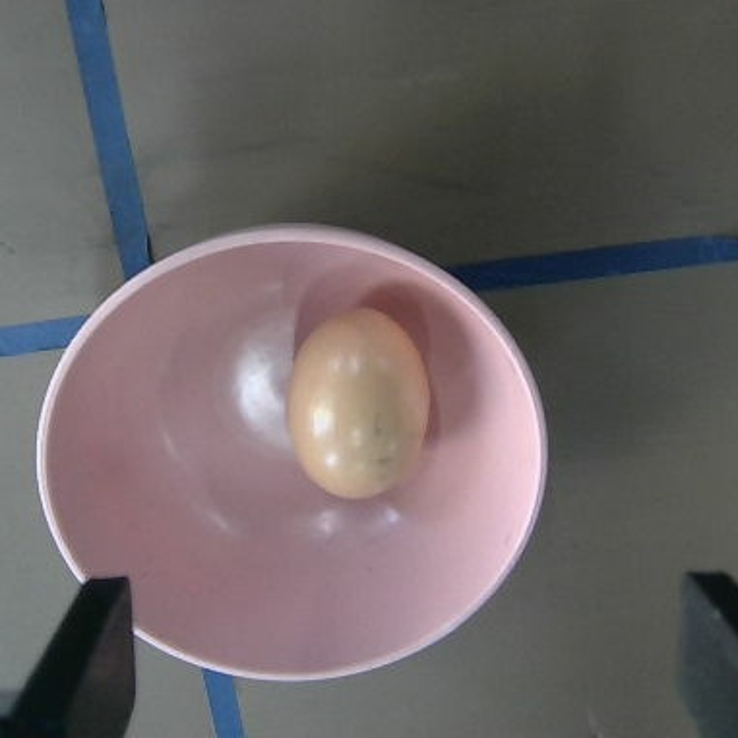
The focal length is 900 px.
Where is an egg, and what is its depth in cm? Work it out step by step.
Pixel: (357, 394)
Endpoints: (358, 308), (358, 496)
Apparent size = 496 − 308 = 188 px
Real size ≈ 5.5 cm
Depth = focal length × real size ÷ apparent size = 900 × 5.5 ÷ 188 = 26.3 cm
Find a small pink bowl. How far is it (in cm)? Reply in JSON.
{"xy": [268, 578], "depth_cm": 27.5}
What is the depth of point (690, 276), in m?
0.282
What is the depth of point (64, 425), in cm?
23.7
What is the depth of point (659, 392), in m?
0.295
